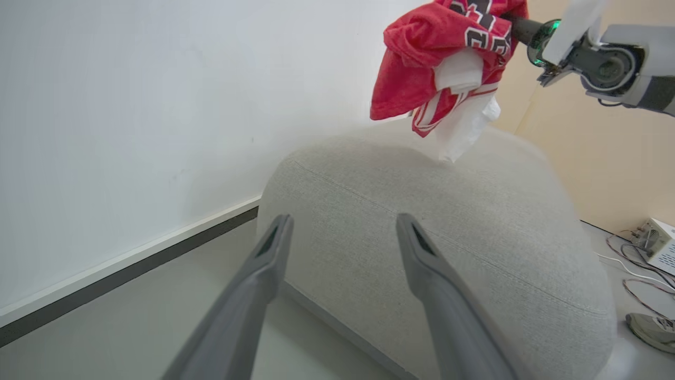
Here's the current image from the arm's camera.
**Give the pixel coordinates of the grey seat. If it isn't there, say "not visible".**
<449, 227>

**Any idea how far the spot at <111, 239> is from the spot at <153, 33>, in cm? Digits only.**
36.1

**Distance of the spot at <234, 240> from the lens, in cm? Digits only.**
69.1

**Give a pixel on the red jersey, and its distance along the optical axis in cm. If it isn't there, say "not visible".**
<422, 58>, 32.8cm

